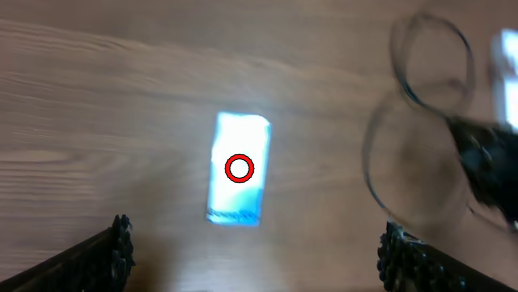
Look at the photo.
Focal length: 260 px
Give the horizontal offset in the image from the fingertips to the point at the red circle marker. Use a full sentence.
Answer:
Measured left/right from the fingertips, the point at the red circle marker sits 30 millimeters to the left.
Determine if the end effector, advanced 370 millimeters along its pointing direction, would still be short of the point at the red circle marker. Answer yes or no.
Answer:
No
